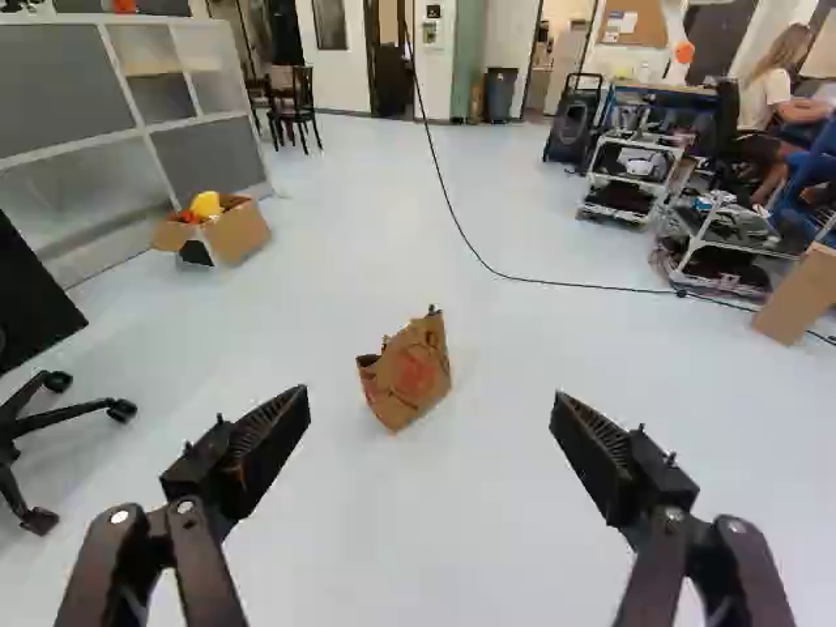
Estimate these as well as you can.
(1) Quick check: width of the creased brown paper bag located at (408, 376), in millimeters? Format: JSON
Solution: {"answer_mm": 351}
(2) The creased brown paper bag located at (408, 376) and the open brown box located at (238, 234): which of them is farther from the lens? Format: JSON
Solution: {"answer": "open brown box"}
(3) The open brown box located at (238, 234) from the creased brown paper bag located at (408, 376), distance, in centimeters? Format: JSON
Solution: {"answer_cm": 154.0}
